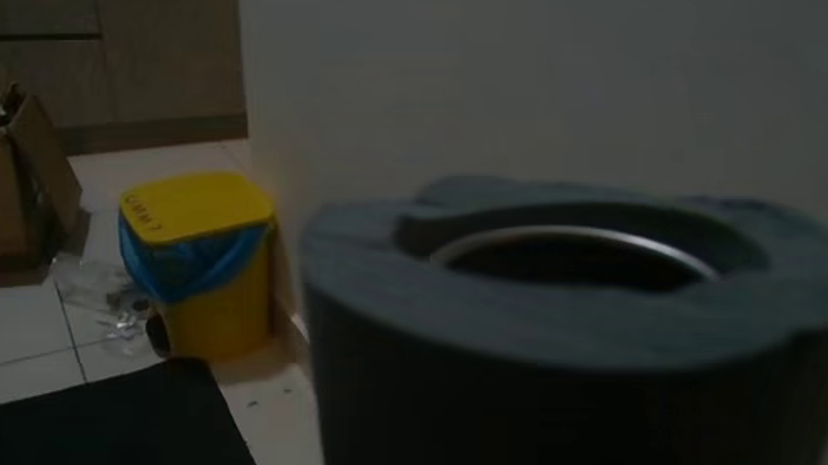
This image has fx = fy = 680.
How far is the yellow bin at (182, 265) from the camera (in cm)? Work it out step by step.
True span ≈ 21.8 cm
Opposite edges: (127, 265), (268, 265)
Apparent span = 268 - 127 = 141 px
Depth = focal length · true span / apparent span = 680 · 21.8 / 141 = 105.1 cm
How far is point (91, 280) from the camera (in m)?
1.299
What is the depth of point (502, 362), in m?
0.068
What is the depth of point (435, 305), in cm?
8.7
